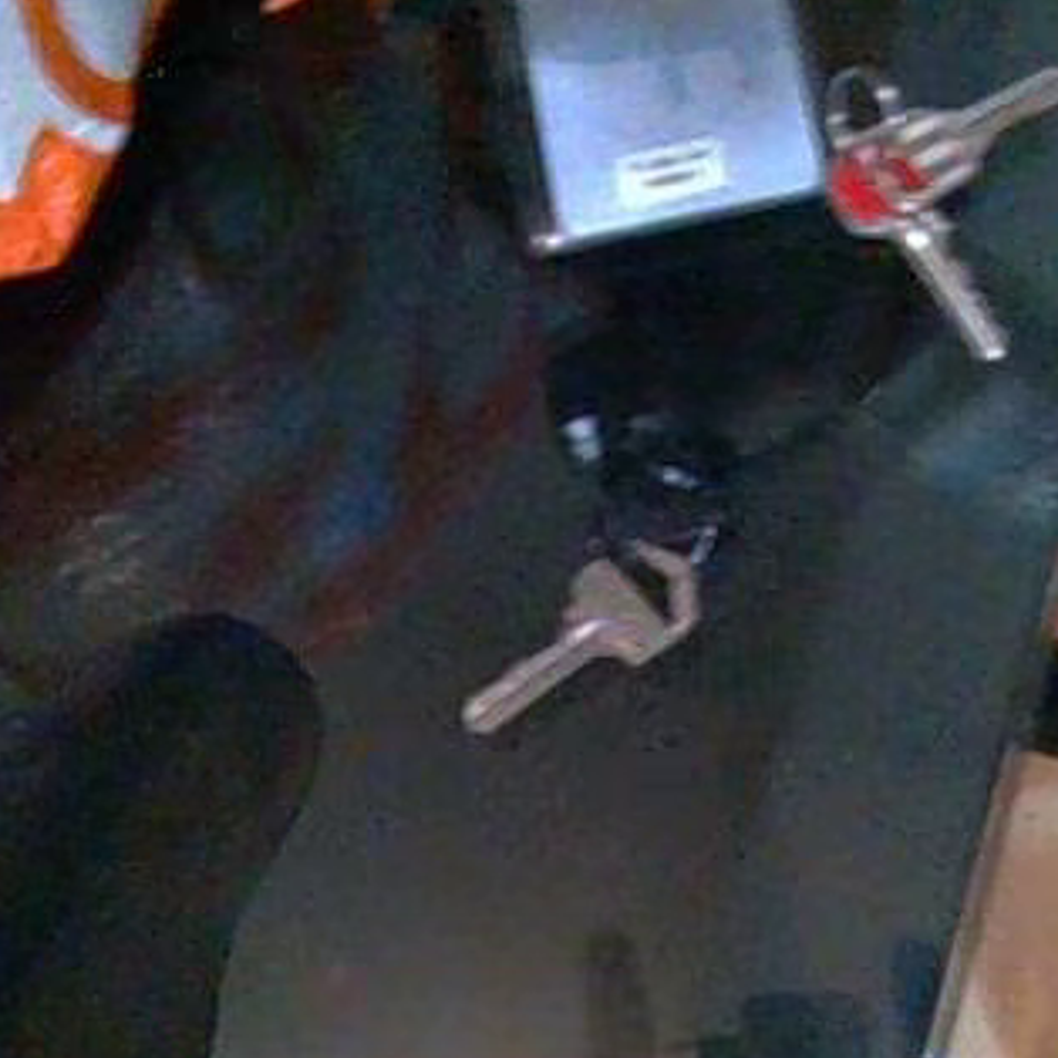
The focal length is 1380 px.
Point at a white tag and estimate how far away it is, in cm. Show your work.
Location: (685, 170)
Edge pixels: (619, 185), (727, 161)
Apparent size = √((727 − 619)² + (185 − 161)²) = 111 px
Physical size ≈ 2.2 cm
Depth = focal length × physical size ÷ apparent size = 1380 × 2.2 ÷ 111 = 27.4 cm
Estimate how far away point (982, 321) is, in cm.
25.6
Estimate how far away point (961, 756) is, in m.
0.25
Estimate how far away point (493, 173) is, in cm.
28.5
